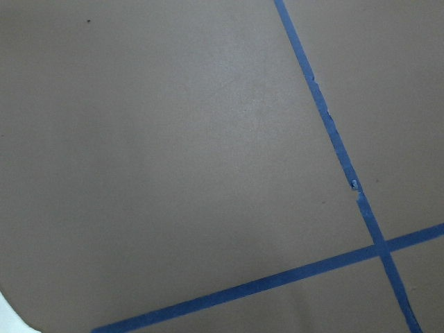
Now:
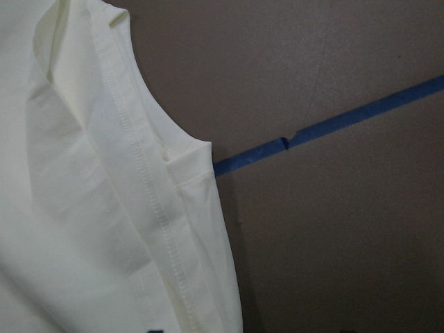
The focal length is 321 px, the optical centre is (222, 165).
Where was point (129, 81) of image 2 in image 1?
out of view
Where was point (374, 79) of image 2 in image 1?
[158, 289]
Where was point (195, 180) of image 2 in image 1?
out of view
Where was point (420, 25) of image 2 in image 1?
[202, 244]
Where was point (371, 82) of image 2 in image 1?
[155, 292]
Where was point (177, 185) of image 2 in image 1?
out of view
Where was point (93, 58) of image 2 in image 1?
out of view
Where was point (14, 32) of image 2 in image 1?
out of view
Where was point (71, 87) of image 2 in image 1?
out of view
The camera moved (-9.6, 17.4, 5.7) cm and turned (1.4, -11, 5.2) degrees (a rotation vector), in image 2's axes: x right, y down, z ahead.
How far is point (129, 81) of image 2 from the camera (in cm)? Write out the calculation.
In image 1: out of view, so can't triangulate
Depth ≈ 27.1 cm
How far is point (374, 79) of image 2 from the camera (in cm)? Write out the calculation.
In image 1: (158, 289)
Lens distortion: small
Without the rotation = (158, 289) rotated by (-1.4, 11, -5.2) degrees = (232, 299)
Disparity in y = 299 − 79 = 220 px
Pixels from centre = 299 − 165 = 134 px
Depth = (focal length × move down − pixels from centre × move ahead) ÷ disparity = (321 × 17.4 − 134 × 5.7) ÷ 220 = (5585.4 − 763.8) ÷ 220 = 4821.6 ÷ 220 = 21.9 cm
